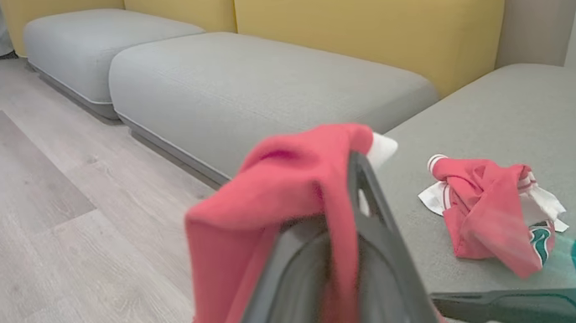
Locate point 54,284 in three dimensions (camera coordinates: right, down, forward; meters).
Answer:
(-0.533, 0.281, 1.056)

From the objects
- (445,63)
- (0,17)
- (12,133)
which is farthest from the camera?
(0,17)

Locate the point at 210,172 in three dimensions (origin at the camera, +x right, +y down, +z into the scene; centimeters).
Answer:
(-23.1, 2.9, 129.5)

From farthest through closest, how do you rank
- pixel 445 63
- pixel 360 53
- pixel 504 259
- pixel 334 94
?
pixel 360 53
pixel 445 63
pixel 334 94
pixel 504 259

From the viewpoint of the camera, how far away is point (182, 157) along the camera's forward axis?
4.645ft

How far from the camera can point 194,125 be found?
1.259 m

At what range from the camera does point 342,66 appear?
121.5 cm

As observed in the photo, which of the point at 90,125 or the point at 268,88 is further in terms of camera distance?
the point at 90,125

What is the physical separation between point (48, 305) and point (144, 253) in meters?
0.218

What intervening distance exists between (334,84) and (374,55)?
37.8 centimetres

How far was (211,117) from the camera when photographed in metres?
1.169

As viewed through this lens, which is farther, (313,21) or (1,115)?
(1,115)

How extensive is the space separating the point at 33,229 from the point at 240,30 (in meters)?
1.143

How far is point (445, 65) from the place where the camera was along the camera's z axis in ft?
3.854

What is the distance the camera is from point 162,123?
56.16 inches

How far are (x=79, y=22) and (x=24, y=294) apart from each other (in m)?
1.481

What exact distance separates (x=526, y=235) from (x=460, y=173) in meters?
0.117

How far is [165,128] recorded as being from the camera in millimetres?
1419

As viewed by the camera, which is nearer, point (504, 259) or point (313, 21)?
point (504, 259)

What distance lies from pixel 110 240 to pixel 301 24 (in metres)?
1.000

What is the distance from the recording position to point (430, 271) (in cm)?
49.0

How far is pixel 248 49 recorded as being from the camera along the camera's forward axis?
1.436 meters

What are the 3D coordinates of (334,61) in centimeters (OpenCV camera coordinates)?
(14.6, -31.8, 126.7)
